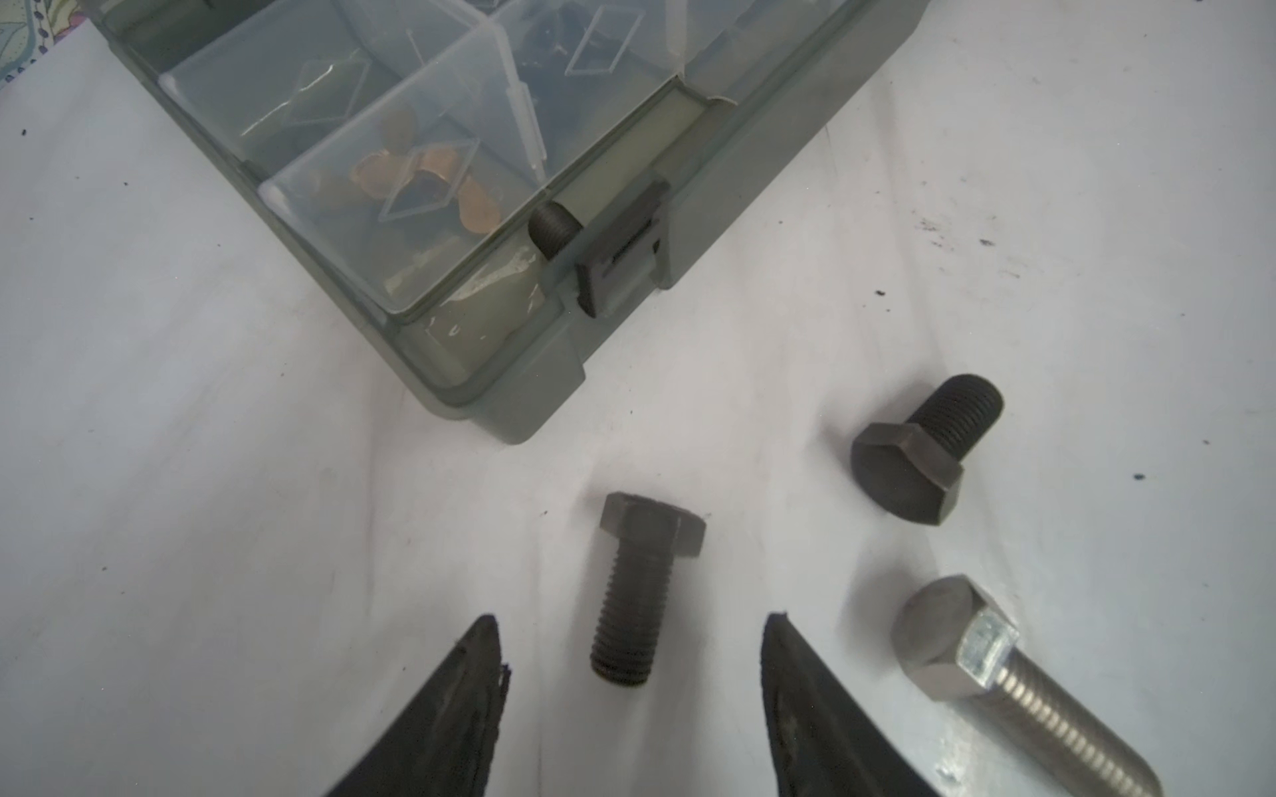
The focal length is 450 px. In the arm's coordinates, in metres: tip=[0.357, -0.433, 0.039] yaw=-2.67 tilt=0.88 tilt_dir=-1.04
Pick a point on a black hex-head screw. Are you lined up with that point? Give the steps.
Black hex-head screw: at (658, 529)
Going straight down, the gripper lands at: (634, 637)
Offset right in the image ≈ 0.006 m
Offset up in the image ≈ 0.022 m
Image right, in the arm's axes = (cos(yaw), sin(yaw)) = (cos(-2.67), sin(-2.67)) = (-0.891, -0.454)
Image up, in the arm's axes = (-sin(yaw), cos(yaw)) = (0.454, -0.891)
Move = offset right * image right + offset up * image up = 0.006 * (-0.891, -0.454) + 0.022 * (0.454, -0.891) = (0.005, -0.022) m
Target = tip + move = (0.357, -0.433) + (0.005, -0.022) = (0.362, -0.455) m
Distance to move = sqrt(0.005^2 + (-0.022)^2) = 0.023 m
Lined up (within 0.02 m)? 0.023 >= 0.02, so no
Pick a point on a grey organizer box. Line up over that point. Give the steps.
Grey organizer box: at (396, 123)
Going straight down, the gripper lands at: (634, 637)
Offset right in the image ≈ -0.057 m
Offset up in the image ≈ 0.111 m
Image right, in the arm's axes = (cos(yaw), sin(yaw)) = (cos(-2.67), sin(-2.67)) = (-0.891, -0.454)
Image up, in the arm's axes = (-sin(yaw), cos(yaw)) = (0.454, -0.891)
Move = offset right * image right + offset up * image up = -0.057 * (-0.891, -0.454) + 0.111 * (0.454, -0.891) = (0.101, -0.073) m
Target = tip + move = (0.357, -0.433) + (0.101, -0.073) = (0.458, -0.506) m
Distance to move = sqrt(0.101^2 + (-0.073)^2) = 0.125 m
Lined up before the move (within 0.02 m)? 0.125 >= 0.02, so no
